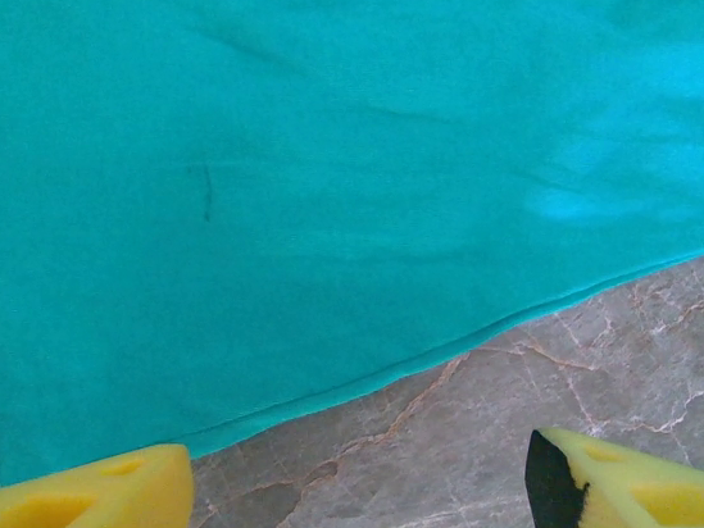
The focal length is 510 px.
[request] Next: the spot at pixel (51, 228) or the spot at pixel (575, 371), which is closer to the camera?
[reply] The closer one is the spot at pixel (51, 228).
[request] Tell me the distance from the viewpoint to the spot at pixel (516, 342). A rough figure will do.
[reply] Close to 6 inches.
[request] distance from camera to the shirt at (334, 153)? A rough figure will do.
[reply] Around 6 inches.
